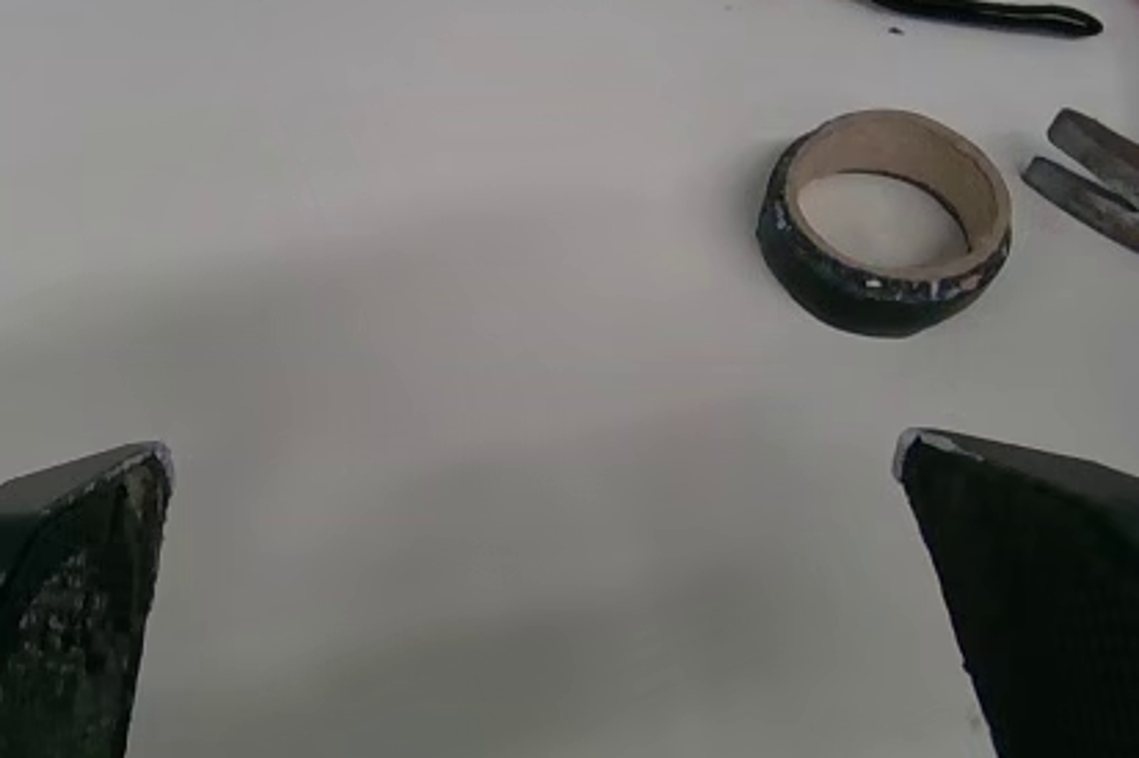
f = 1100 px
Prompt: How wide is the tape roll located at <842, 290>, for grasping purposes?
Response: 0.038 meters.

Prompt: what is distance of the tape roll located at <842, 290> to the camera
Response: 0.168 meters.

